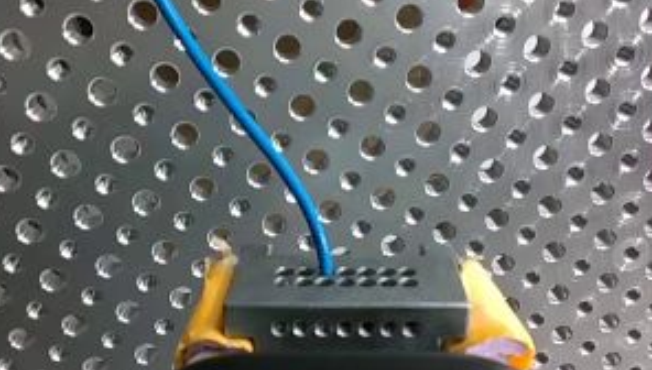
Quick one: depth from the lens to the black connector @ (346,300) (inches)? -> Approximately 4.1 inches
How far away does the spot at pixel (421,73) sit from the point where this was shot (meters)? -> Approximately 0.223 meters
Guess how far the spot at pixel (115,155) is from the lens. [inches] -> Approximately 8.7 inches
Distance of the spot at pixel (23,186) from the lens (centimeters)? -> Approximately 22.1 centimeters
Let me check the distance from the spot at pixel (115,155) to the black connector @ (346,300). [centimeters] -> Approximately 14.0 centimeters
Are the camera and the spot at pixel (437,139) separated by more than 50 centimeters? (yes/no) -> No
